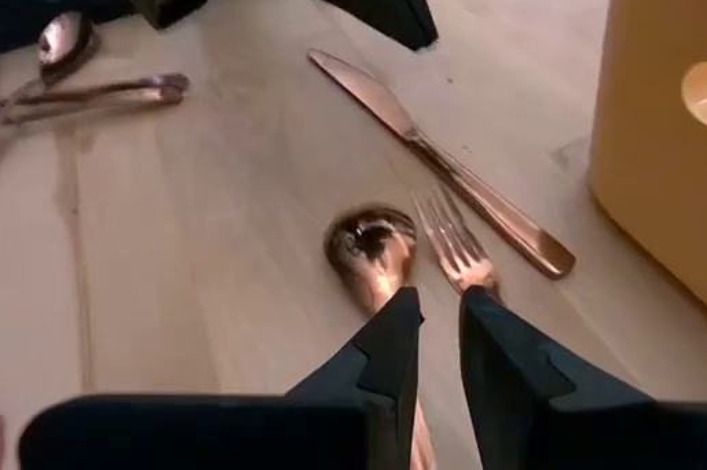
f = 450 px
Operator: Would the hand remain short of the spoon near (374, 254) following a 7 inches forward move along its axis? Format: JSON
Robot: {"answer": false}
Operator: Does the spoon near (374, 254) lie on the left-hand or right-hand side of the gripper? Format: JSON
Robot: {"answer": "left"}
